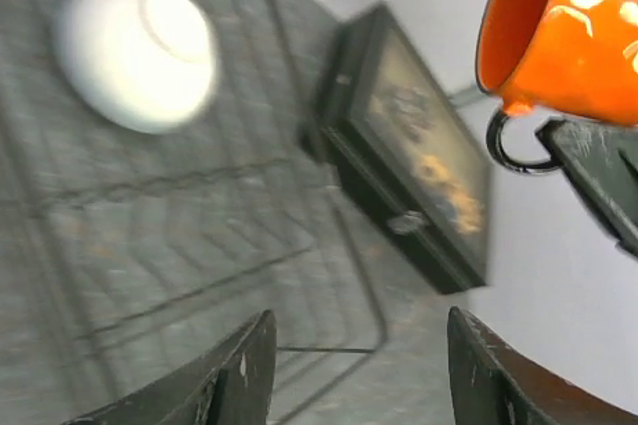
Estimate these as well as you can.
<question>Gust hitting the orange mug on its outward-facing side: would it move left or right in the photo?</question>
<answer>left</answer>
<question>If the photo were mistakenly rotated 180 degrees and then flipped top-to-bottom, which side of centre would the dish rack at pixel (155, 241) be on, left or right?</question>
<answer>right</answer>
